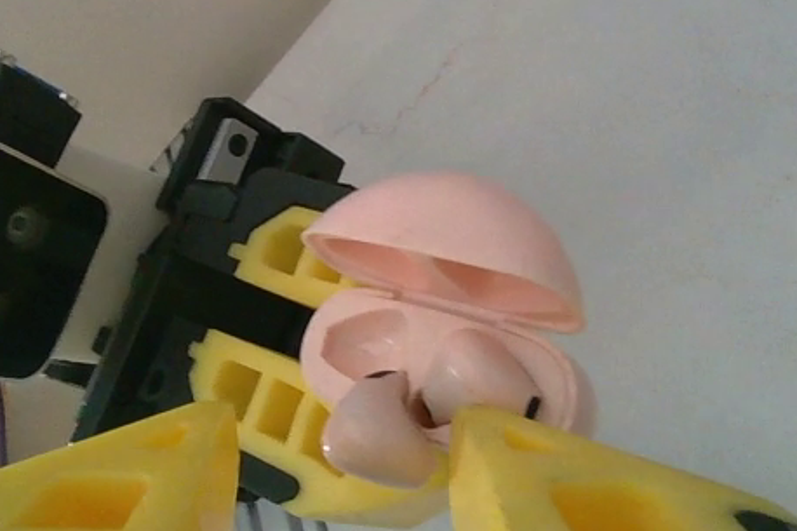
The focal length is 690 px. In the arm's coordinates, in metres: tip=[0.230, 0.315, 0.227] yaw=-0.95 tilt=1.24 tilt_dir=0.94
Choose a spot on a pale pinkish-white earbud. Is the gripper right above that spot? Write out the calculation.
Pale pinkish-white earbud: pixel (375, 441)
Spot straight below the gripper: (344, 434)
Error right in the picture ≈ 0.004 m
Error up in the picture ≈ -0.002 m
Picture right, in the arm's axes = (cos(yaw), sin(yaw)) = (cos(-0.95), sin(-0.95)) = (0.582, -0.813)
Picture up, in the arm's axes = (-sin(yaw), cos(yaw)) = (0.813, 0.582)
Move = error right × picture right + error up × picture up = 0.004 × (0.582, -0.813) + (-0.002) × (0.813, 0.582) = (0.001, -0.004) m
New position = tip + move = (0.230, 0.315) + (0.001, -0.004) = (0.231, 0.311) m
Distance to move = √(0.001² + (-0.004)²) = 0.004 m
Lined up (within 0.02 m)? 0.004 < 0.02, so yes
